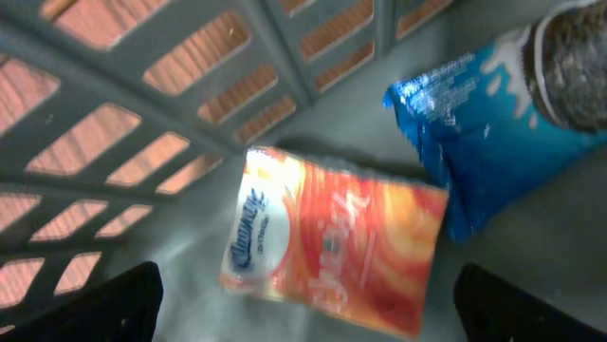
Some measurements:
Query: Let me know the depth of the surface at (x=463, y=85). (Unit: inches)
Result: 4.2 in
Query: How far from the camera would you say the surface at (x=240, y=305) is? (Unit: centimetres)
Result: 13.7 cm
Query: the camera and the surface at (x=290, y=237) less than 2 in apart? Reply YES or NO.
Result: NO
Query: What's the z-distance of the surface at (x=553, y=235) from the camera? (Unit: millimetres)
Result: 118 mm
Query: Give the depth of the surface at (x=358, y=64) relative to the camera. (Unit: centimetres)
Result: 12.0 cm
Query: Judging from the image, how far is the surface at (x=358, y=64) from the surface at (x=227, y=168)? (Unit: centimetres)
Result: 6.9 cm
